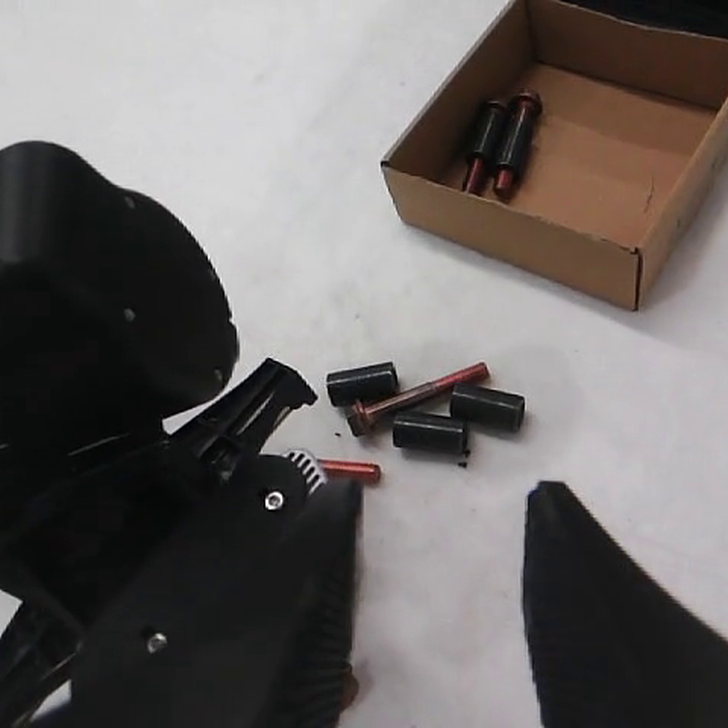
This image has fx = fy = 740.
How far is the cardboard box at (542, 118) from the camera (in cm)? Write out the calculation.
Actual size: about 14.9 cm
Edges: (445, 80), (709, 183)
Apparent size = sqrt((709 - 445)^2 + (183 - 80)^2) = 283 px
Depth = focal length * actual size / apparent size = 740 * 14.9 / 283 = 39.0 cm
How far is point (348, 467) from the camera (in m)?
0.352
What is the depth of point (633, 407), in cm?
34.8
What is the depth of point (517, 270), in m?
0.397
